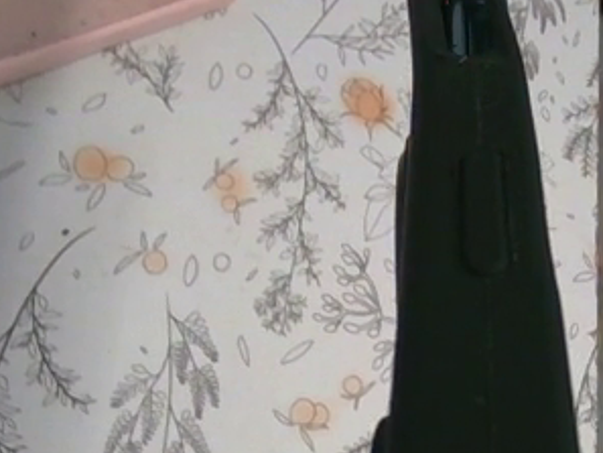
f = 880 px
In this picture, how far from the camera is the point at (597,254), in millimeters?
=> Roughly 352 millimeters.
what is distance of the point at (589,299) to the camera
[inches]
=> Roughly 13.5 inches.
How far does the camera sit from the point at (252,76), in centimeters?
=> Close to 35.3 centimeters.
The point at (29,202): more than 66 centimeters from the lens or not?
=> Nope
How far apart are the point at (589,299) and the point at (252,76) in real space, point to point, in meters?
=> I'd say 0.161 meters.
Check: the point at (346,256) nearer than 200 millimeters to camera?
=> Nope
